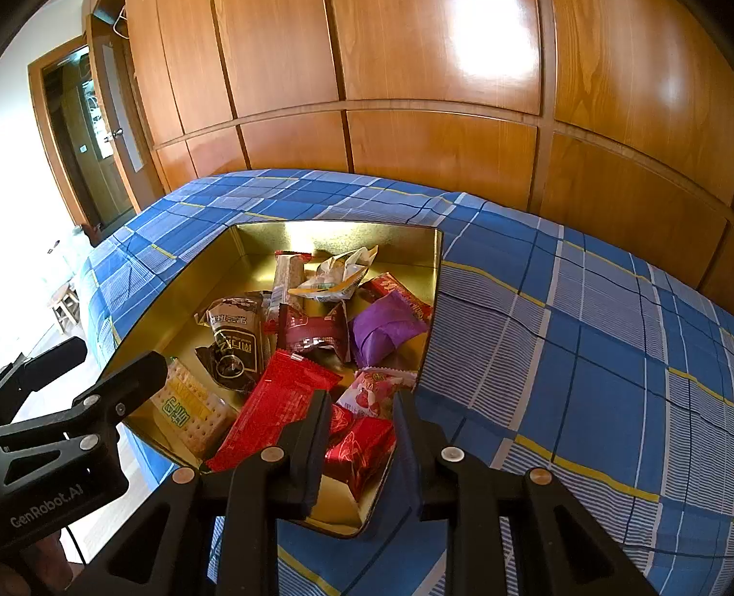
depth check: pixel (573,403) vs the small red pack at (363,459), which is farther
Pixel (573,403)
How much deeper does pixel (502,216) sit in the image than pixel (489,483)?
0.351 m
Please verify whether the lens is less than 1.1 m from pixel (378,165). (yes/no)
Yes
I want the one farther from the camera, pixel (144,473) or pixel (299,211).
Pixel (299,211)
